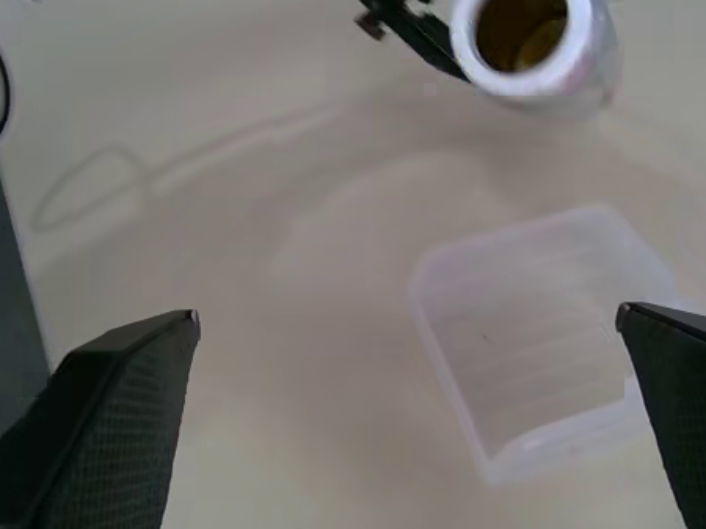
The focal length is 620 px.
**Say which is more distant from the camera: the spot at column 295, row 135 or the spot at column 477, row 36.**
the spot at column 295, row 135

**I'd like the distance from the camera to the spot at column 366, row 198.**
14.3 inches

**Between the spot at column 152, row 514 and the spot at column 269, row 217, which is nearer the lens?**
the spot at column 152, row 514

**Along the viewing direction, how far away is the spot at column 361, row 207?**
14.1 inches

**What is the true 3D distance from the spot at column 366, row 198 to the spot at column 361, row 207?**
0.3 inches

